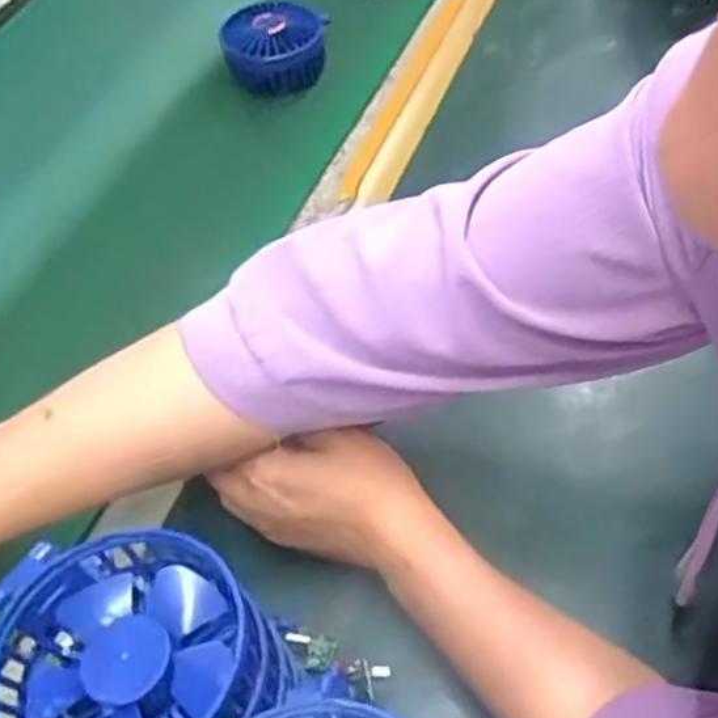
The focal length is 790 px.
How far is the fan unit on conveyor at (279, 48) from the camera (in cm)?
70.5
